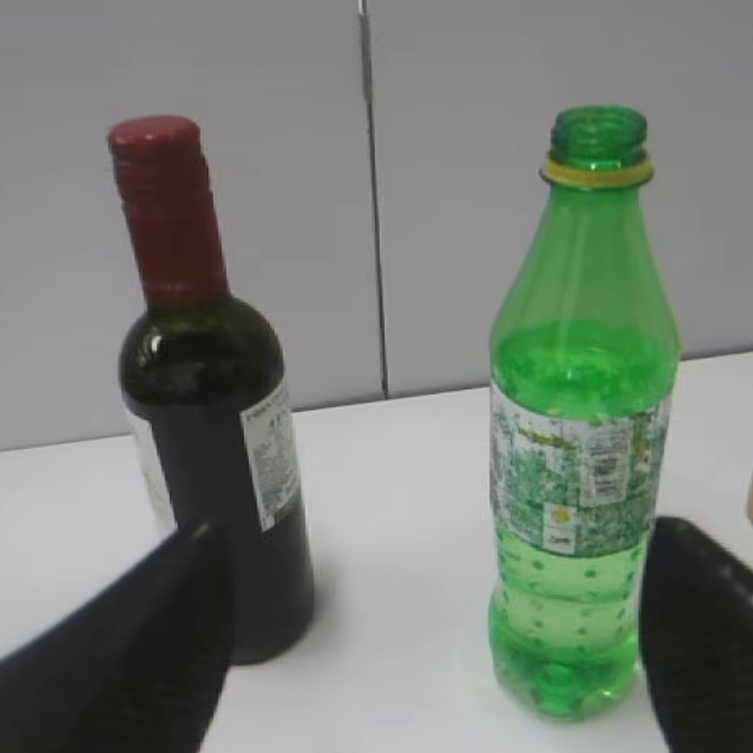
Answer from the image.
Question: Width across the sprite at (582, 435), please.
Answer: 5.4 cm

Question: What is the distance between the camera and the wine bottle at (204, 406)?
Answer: 27.0 cm

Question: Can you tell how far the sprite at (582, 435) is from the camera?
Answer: 23.6 cm

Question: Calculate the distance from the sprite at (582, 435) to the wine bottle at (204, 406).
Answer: 12.6 cm

